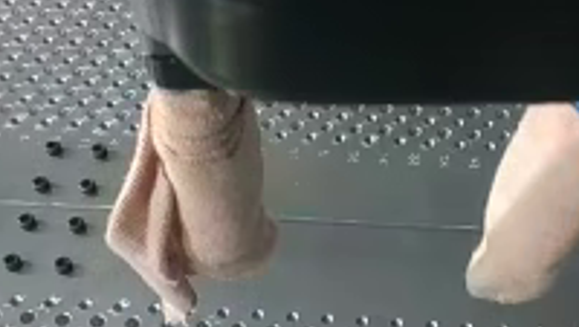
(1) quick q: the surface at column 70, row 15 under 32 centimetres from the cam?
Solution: No.
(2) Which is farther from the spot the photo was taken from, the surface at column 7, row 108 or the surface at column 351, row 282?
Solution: The surface at column 7, row 108.
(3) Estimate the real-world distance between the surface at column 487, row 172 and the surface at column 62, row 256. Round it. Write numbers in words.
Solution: Twenty-seven centimetres.
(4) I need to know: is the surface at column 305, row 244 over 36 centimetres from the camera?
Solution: Yes.
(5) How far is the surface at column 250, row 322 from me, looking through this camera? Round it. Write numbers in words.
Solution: Fifty centimetres.
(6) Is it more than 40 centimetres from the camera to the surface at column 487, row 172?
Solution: Yes.
